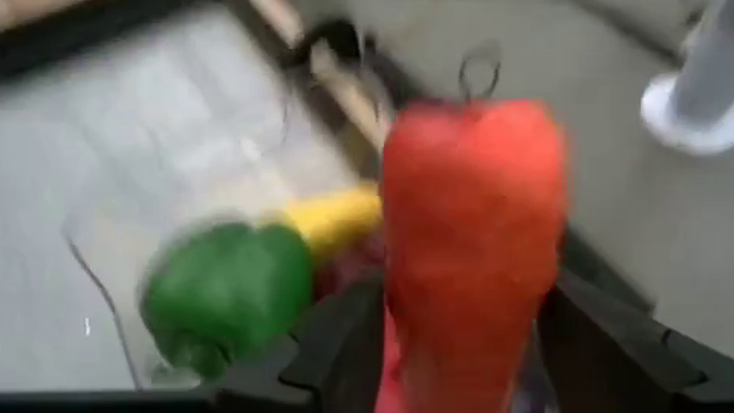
How far are the gripper fingertips from the orange-red carrot at pixel (474, 196)?
Options: 32 mm | 15 mm | 147 mm | 69 mm
32 mm
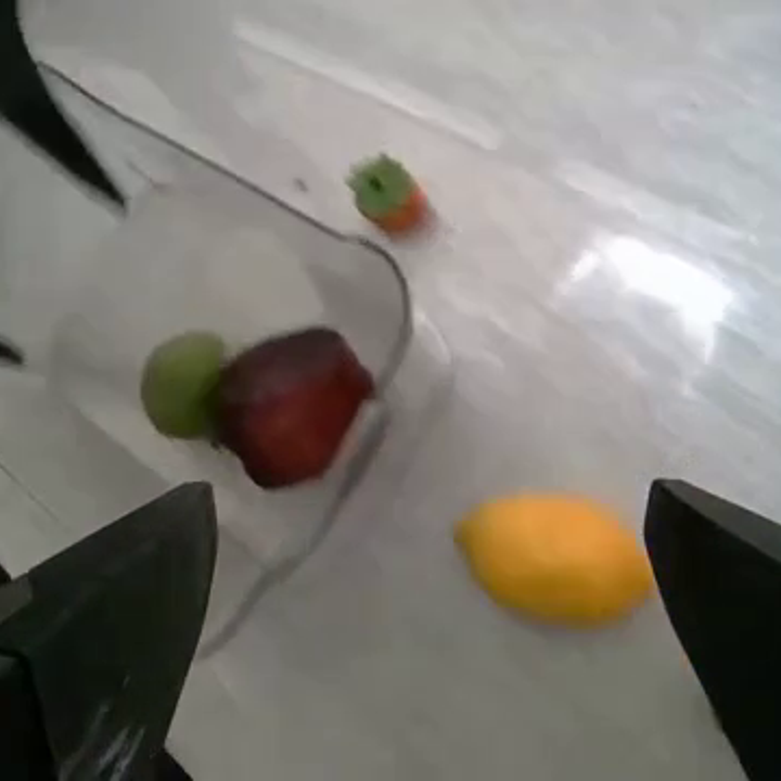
How far are the gripper fingertips from the yellow lemon at pixel (558, 560)?
Options: 35 mm | 107 mm | 61 mm | 188 mm
188 mm
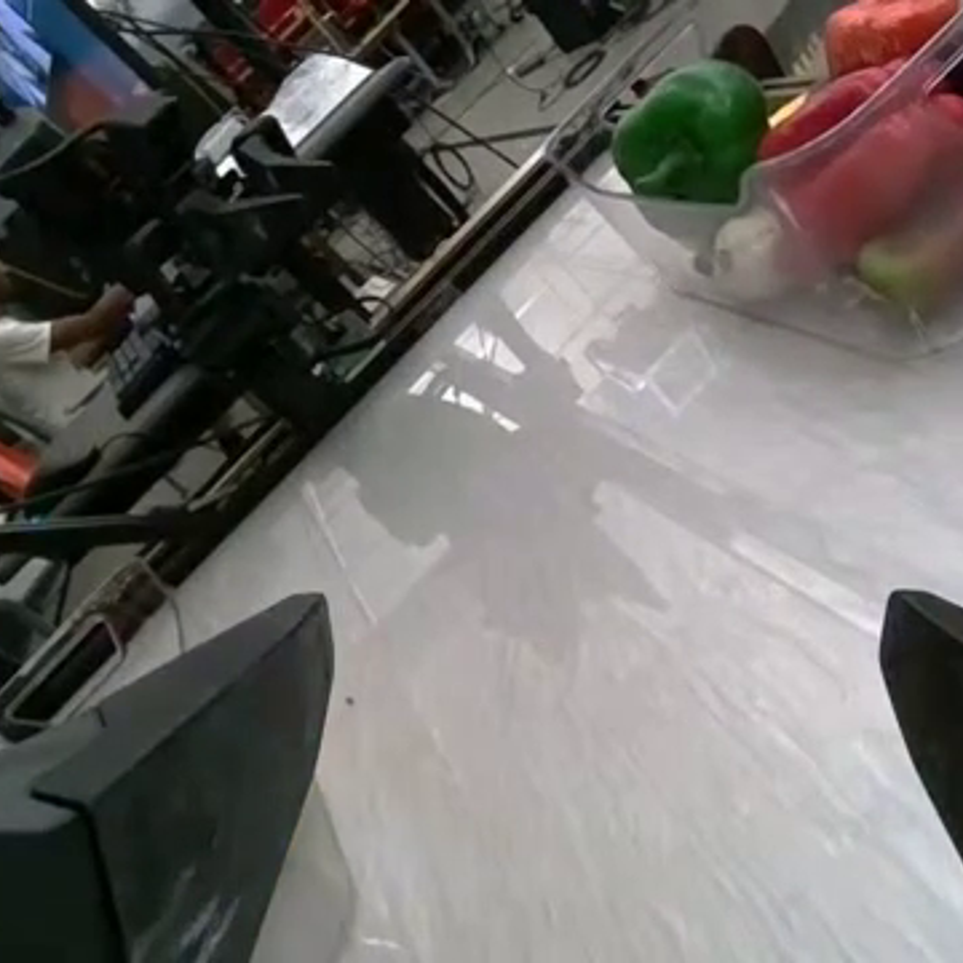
How far are the gripper fingertips from the pepper at pixel (686, 143)?
Options: 362 mm | 570 mm
362 mm
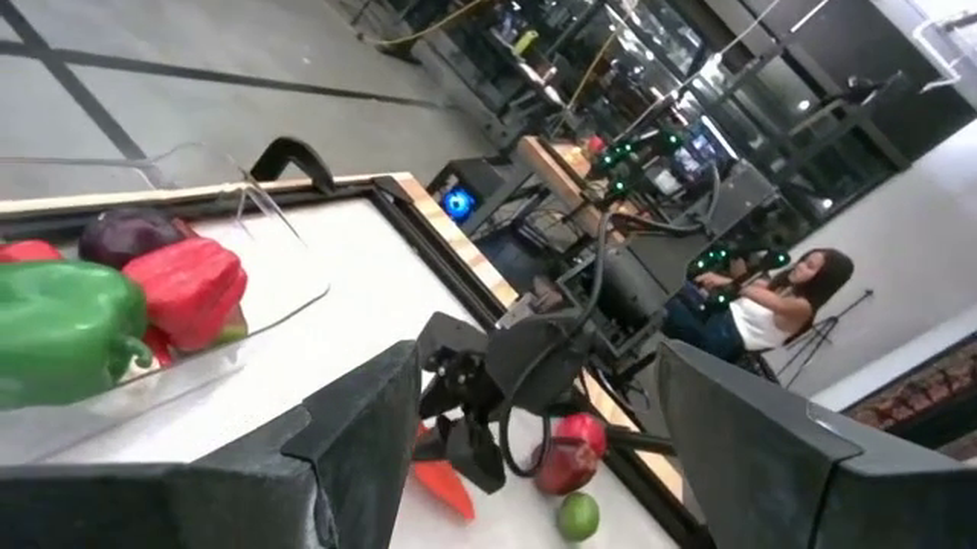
How far are the gripper fingertips from the green pepper at pixel (72, 304)?
Options: 179 mm | 266 mm
266 mm
